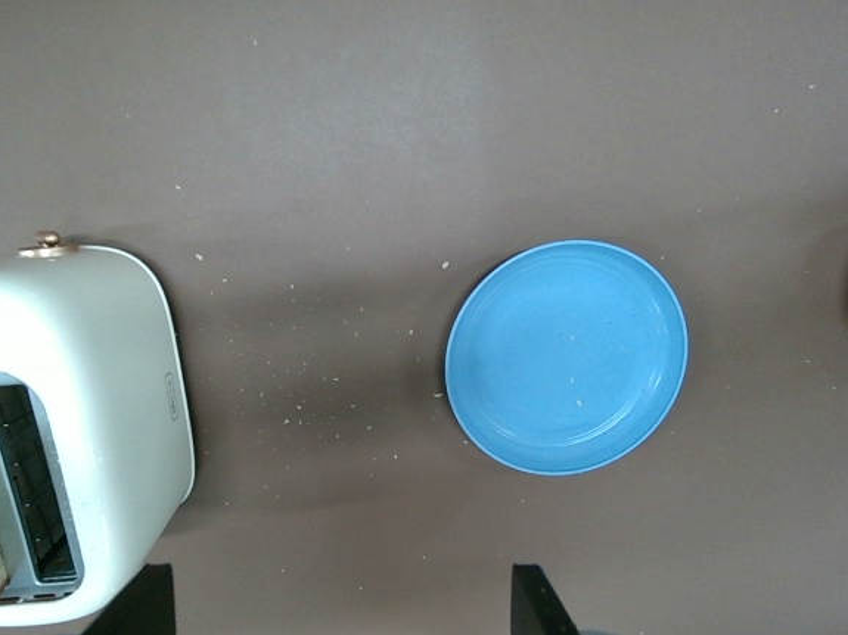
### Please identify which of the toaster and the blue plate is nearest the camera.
the toaster

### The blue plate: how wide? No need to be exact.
approximately 0.20m

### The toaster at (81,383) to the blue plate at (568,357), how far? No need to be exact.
approximately 0.36m

